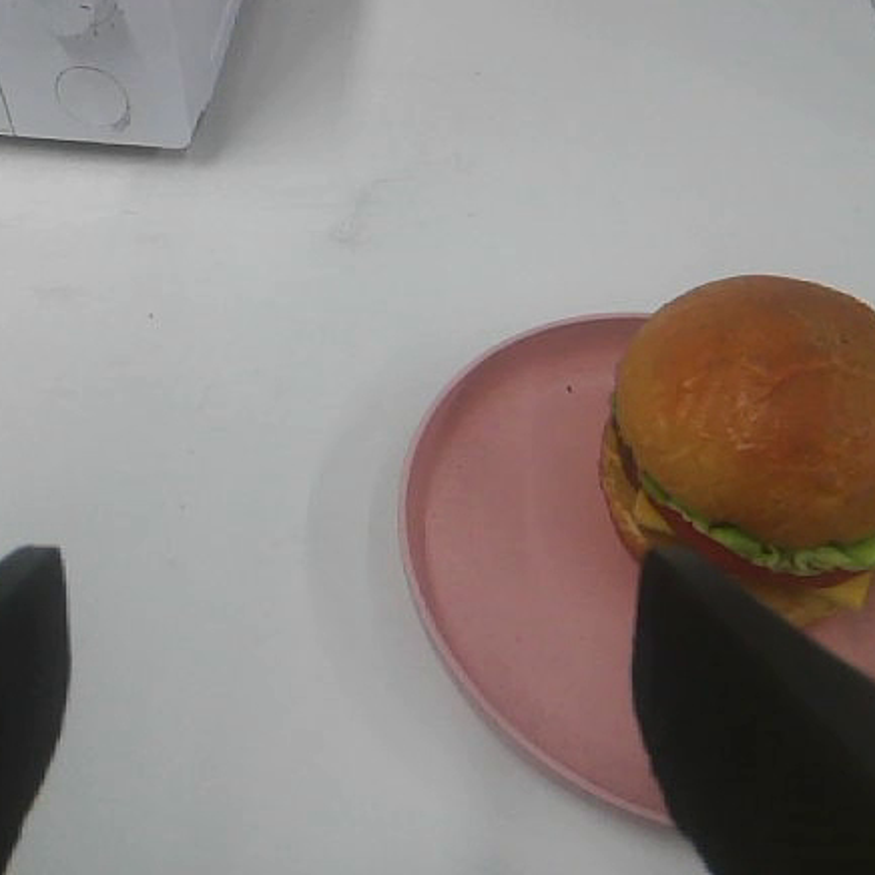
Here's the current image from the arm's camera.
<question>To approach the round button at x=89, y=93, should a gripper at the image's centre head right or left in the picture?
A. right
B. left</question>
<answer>B</answer>
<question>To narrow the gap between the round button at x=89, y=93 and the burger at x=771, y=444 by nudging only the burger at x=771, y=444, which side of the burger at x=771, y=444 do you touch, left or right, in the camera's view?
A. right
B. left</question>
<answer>A</answer>
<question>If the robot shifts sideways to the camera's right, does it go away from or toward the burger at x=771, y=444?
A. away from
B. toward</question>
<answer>B</answer>
